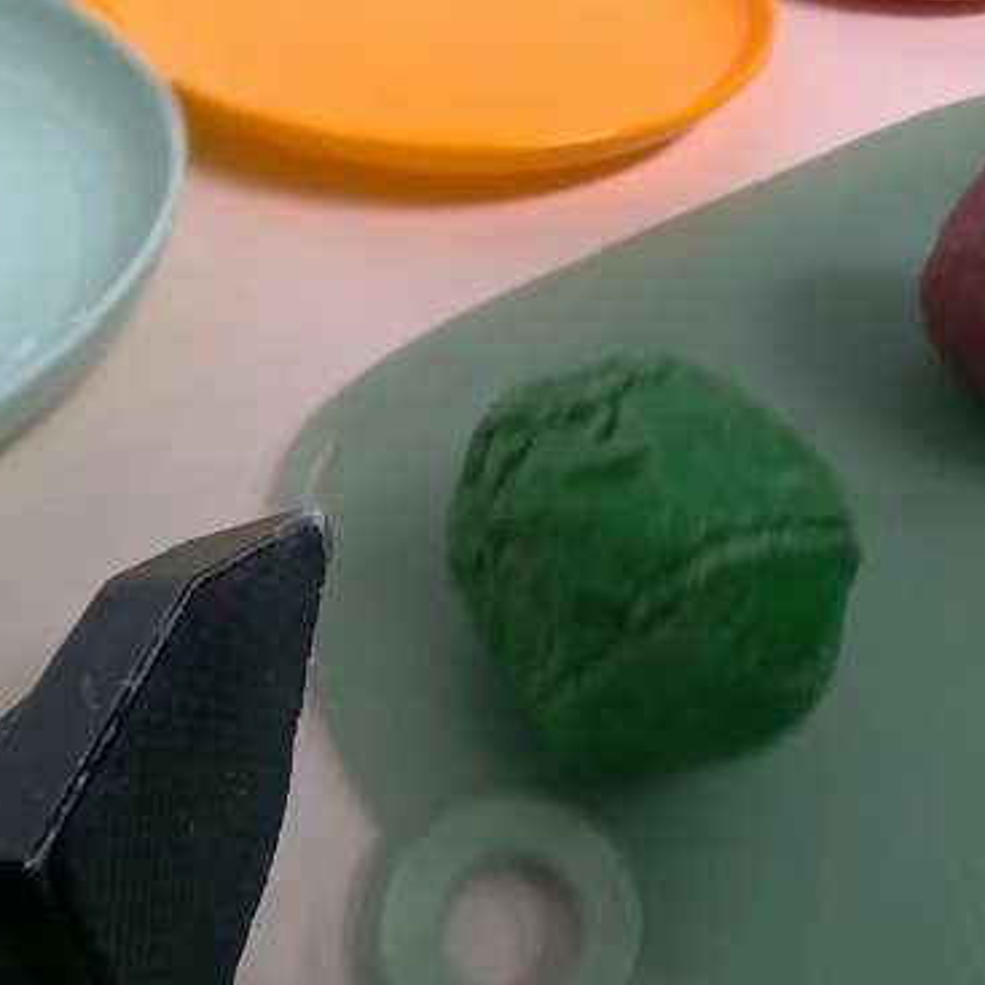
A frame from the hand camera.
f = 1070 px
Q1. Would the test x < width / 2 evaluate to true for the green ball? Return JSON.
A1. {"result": "no"}

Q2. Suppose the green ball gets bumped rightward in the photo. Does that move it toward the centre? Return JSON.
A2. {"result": "no"}

